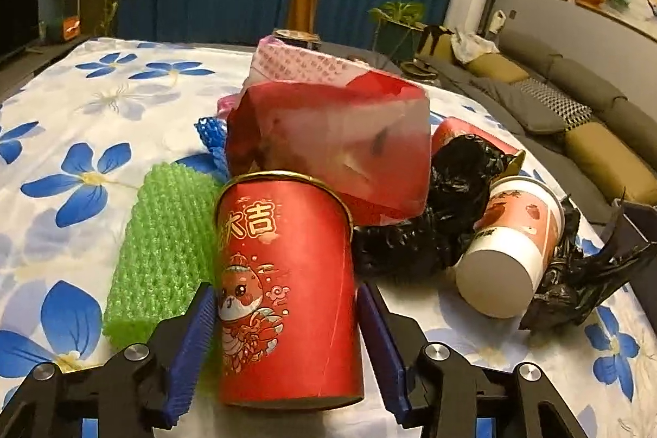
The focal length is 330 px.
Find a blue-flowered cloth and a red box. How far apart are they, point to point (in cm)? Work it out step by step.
Blue-flowered cloth: at (19, 200), depth ≈ 18.2 cm
Red box: at (335, 145), depth ≈ 13.2 cm
Gap in the image plane ≈ 21.5 cm
Depth gap = 18.2 - 13.2 = 5.0 cm
Distance = √(gap in the image plane² + depth gap²) = √(21.5² + 5.0²) = 22.1 cm
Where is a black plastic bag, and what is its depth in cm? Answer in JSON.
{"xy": [444, 210], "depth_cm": 17.3}
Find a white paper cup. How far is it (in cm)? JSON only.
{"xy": [508, 254], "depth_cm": 14.6}
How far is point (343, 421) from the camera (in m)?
0.12
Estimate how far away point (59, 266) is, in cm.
15.2
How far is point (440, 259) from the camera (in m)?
0.17
